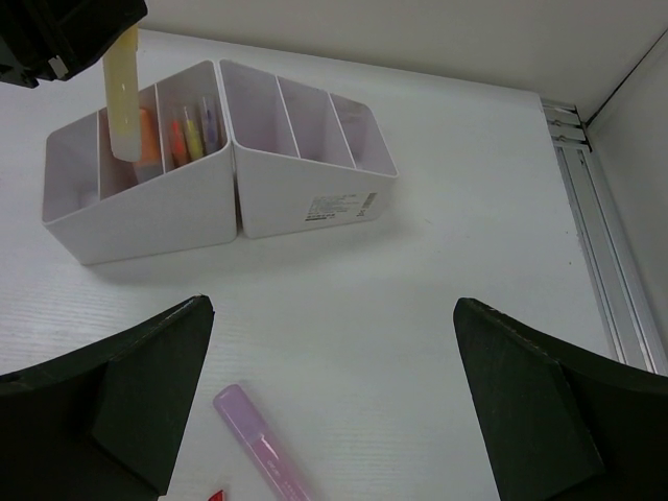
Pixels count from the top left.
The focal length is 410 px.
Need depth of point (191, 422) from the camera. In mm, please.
316 mm

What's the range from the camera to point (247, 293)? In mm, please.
373 mm

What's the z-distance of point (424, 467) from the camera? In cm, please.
32.5 cm

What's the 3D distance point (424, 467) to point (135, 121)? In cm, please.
34.4 cm

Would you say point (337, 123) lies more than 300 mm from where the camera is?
yep

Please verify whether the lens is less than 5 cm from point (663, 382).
nope

